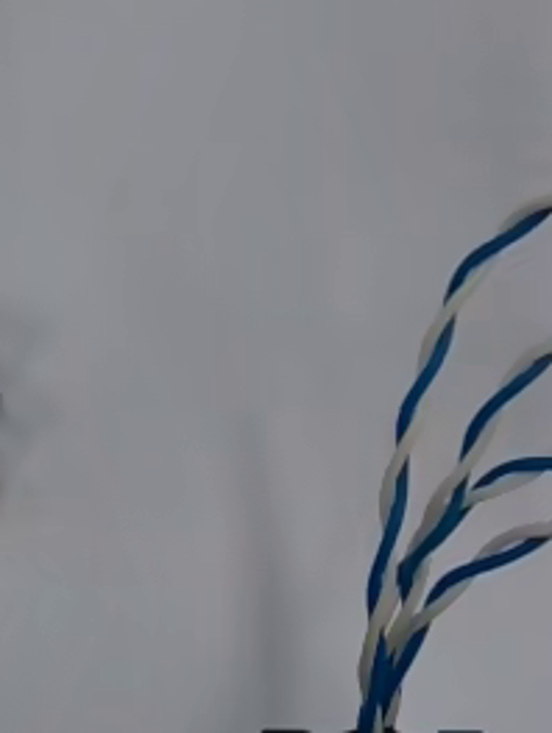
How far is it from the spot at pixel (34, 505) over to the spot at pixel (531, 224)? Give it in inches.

2.8 inches

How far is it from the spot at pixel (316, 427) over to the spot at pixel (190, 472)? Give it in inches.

0.7 inches

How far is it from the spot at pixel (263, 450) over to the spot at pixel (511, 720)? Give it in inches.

2.0 inches

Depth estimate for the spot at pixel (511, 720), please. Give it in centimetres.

15.1 centimetres

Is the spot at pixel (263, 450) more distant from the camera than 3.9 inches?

yes

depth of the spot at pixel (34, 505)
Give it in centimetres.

14.6 centimetres

